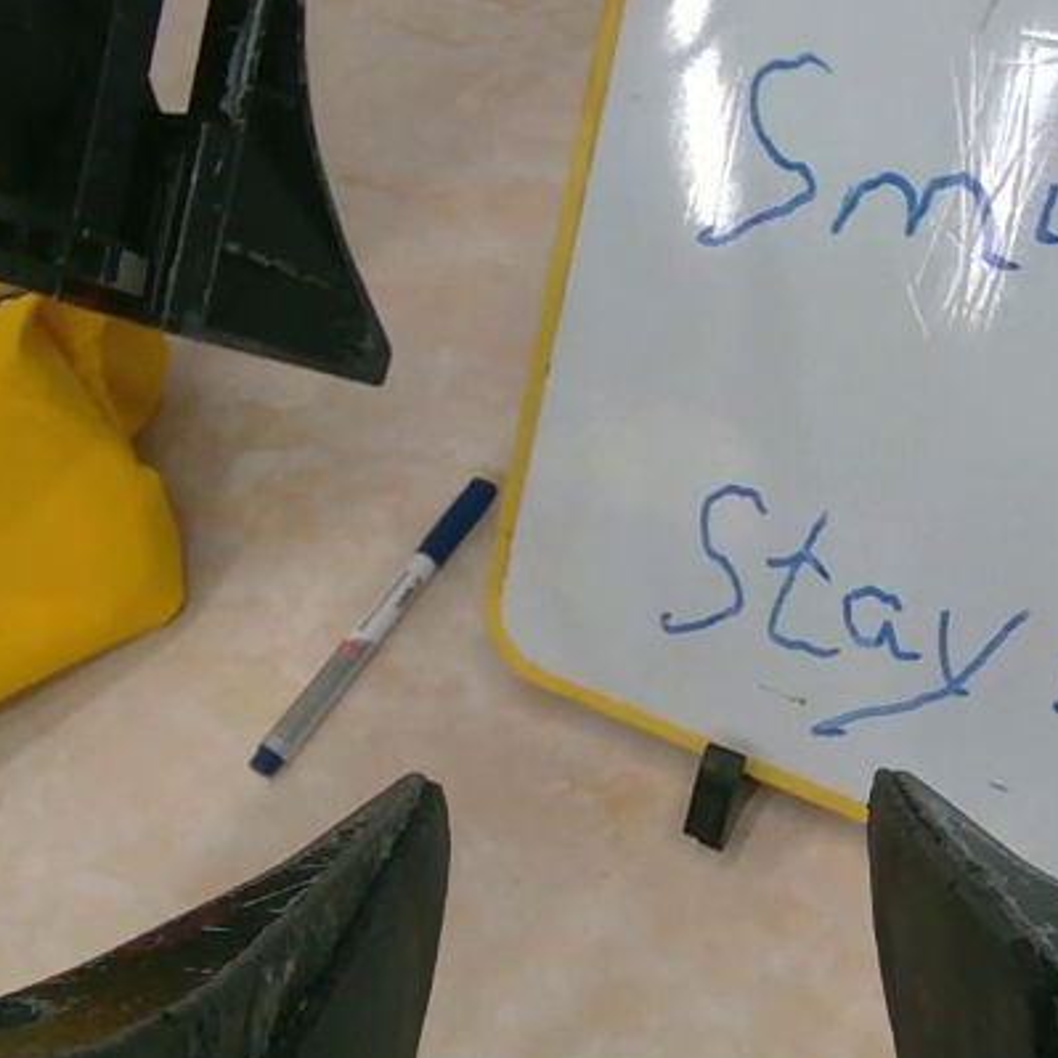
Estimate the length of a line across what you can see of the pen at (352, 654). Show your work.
True size ≈ 14.1 cm
Endpoints: (258, 773), (490, 483)
Apparent size = √((490 − 258)² + (773 − 483)²) = 371 px
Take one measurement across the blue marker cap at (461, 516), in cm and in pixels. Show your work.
True size ≈ 3.8 cm
Endpoints: (431, 555), (489, 482)
Apparent size = √((489 − 431)² + (555 − 482)²) = 93 px
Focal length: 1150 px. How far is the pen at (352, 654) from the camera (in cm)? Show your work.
Depth = focal length × true size / apparent size = 1150 × 14.1 / 371 = 43.7 cm
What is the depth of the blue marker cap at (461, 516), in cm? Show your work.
Depth = focal length × true size / apparent size = 1150 × 3.8 / 93 = 47.0 cm
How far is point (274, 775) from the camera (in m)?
0.395
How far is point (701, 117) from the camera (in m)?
0.313
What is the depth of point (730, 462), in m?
0.338
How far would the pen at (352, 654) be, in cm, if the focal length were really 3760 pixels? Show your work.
Depth = focal length × true size / apparent size = 3760 × 14.1 / 371 = 142.9 cm
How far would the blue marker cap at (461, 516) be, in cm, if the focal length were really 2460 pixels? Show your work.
Depth = focal length × true size / apparent size = 2460 × 3.8 / 93 = 100.5 cm
